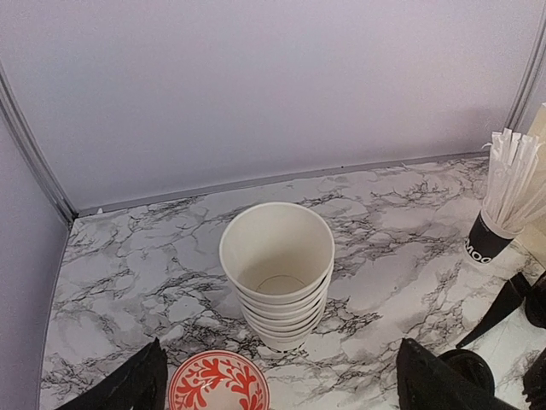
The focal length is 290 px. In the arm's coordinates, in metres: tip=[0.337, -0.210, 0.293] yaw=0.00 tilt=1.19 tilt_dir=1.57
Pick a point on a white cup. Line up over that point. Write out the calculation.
White cup: at (277, 249)
Going straight down, the gripper lands: below the picture
Offset right in the picture ≈ -0.003 m
Offset up in the picture ≈ 0.138 m
Picture right, in the arm's axes = (cos(yaw), sin(yaw)) = (cos(0.00), sin(0.00)) = (1.000, 0.000)
Picture up, in the arm's axes = (-sin(yaw), cos(yaw)) = (0.000, 1.000)
Move = offset right × picture right + offset up × picture up = -0.003 × (1.000, 0.000) + 0.138 × (0.000, 1.000) = (-0.003, 0.138) m
Target = tip + move = (0.337, -0.210) + (-0.003, 0.138) = (0.334, -0.072) m
Distance to move = √((-0.003)² + 0.138²) = 0.138 m
Lined up before the move (within 0.02 m)? 0.138 ≥ 0.02, so no
